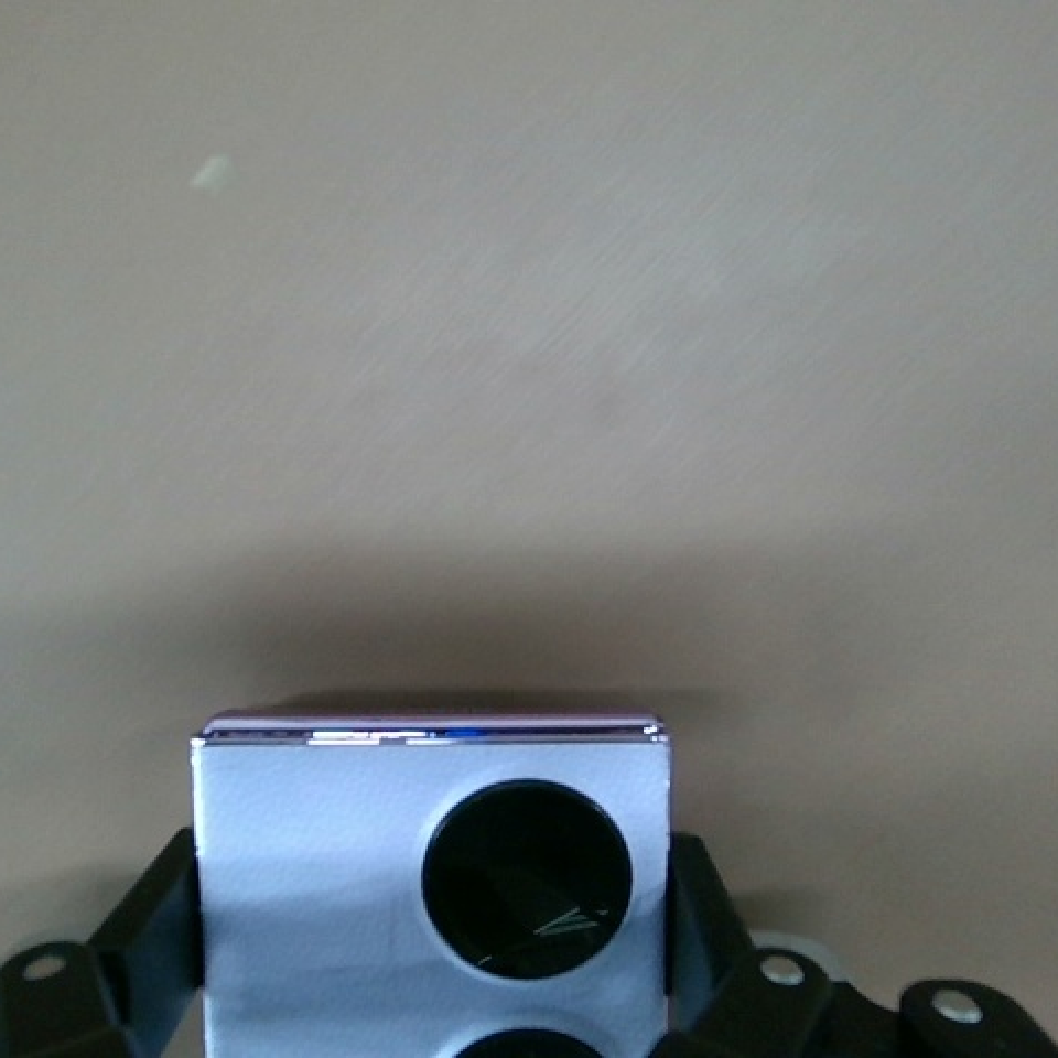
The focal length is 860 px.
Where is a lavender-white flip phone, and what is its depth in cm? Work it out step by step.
Position in the image: (435, 882)
Edges: (199, 877), (664, 877)
Span in pixels = 664 − 199 = 465 px
Actual span ≈ 7.1 cm
Depth = focal length × actual span ÷ span in pixels = 860 × 7.1 ÷ 465 = 13.1 cm
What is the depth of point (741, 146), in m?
0.139
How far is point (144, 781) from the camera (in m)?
0.148
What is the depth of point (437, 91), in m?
0.140
